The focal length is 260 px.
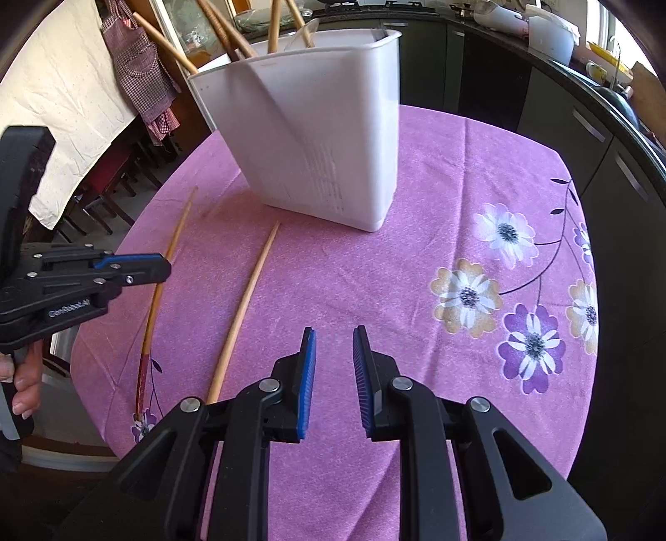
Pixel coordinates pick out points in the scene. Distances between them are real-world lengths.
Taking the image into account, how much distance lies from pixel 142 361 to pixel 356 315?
21.6 cm

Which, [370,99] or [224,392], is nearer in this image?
[370,99]

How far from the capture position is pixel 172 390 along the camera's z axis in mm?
180

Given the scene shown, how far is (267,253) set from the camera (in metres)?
0.228

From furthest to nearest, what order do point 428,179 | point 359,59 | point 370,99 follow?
point 428,179, point 370,99, point 359,59

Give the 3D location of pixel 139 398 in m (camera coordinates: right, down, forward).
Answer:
(-0.189, 0.123, 0.178)

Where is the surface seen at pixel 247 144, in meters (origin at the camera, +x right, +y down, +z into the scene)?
(-0.065, -0.101, 0.175)

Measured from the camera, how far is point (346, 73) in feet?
0.311

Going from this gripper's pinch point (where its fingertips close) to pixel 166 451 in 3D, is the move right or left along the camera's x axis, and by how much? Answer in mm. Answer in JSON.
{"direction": "left", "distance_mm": 47}

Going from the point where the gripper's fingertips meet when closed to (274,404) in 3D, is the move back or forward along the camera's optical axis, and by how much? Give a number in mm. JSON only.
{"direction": "back", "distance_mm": 56}

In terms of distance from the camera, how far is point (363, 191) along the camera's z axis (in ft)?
0.568

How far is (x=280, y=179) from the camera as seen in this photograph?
202 mm

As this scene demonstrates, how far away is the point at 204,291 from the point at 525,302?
0.285 m

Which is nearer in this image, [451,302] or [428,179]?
[451,302]

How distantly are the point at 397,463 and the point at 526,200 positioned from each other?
27.8 cm

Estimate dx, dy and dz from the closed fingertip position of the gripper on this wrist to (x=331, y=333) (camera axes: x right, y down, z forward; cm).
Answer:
(0.0, 0.7, 5.5)

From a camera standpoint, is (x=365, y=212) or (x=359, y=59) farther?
(x=365, y=212)

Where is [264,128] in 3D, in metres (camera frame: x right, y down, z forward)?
(-0.046, -0.100, 0.152)

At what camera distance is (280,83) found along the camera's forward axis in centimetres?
11.2

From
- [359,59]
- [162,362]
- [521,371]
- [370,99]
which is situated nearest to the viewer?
[359,59]

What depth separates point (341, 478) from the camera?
13.3 centimetres

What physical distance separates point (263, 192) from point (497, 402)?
0.268 meters

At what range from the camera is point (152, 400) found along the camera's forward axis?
17.7 centimetres

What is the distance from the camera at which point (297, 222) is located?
240 mm

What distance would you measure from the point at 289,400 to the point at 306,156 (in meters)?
0.151

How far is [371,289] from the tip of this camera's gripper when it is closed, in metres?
0.077

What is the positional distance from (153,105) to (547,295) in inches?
57.18
